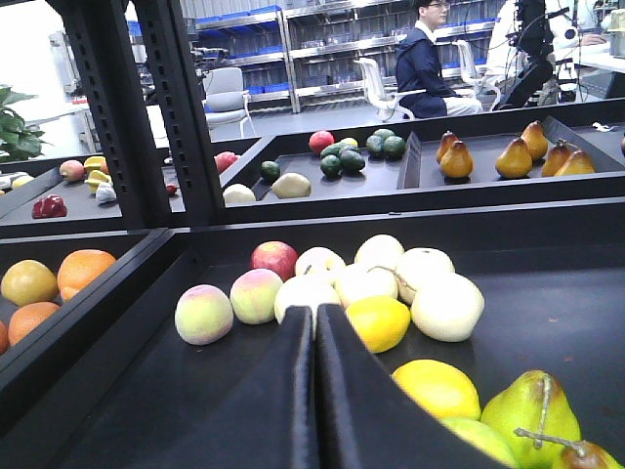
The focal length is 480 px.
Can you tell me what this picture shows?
Assorted fruit sits in dark display bins in front of a gripper, with a seated person, white chairs and metal shelving in the background.
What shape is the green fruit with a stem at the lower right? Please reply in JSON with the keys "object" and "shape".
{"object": "green fruit with a stem", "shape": "pear-shaped, narrower at the top and rounded at the bottom"}
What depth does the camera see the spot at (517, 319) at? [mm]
609
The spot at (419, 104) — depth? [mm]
3139
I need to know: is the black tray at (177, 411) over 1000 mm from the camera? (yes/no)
No
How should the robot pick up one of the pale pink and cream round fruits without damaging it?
Grip it gently around its sides.
